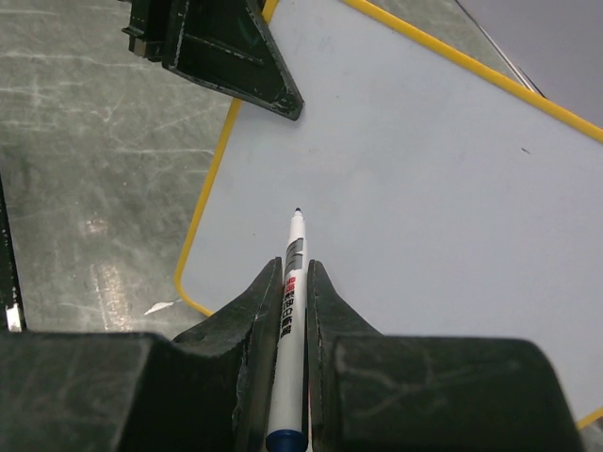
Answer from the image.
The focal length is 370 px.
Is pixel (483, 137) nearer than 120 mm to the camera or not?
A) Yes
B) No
B
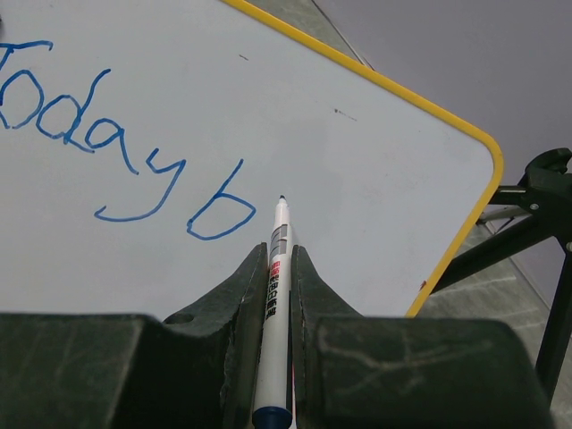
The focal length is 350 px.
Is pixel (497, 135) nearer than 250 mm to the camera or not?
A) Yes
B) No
B
